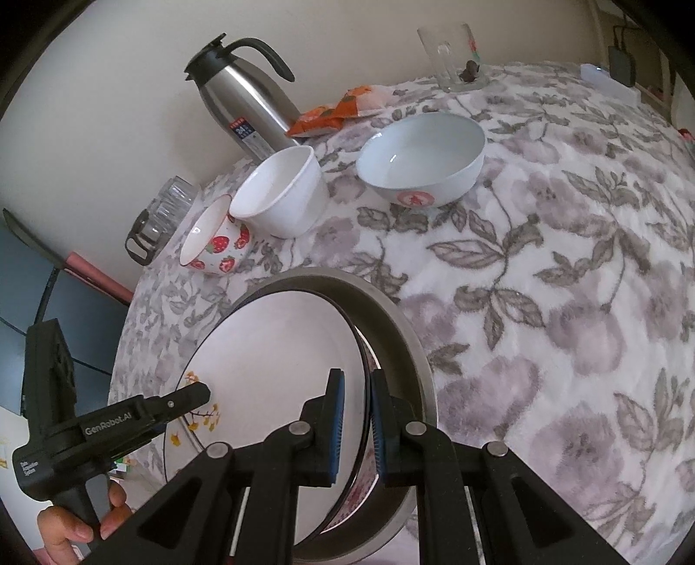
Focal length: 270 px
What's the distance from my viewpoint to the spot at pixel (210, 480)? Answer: around 51 millimetres
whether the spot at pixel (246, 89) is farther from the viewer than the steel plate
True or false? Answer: true
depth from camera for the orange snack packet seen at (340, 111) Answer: around 341 millimetres
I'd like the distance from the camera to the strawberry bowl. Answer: around 279 millimetres
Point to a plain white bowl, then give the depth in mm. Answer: (282, 195), 232 millimetres
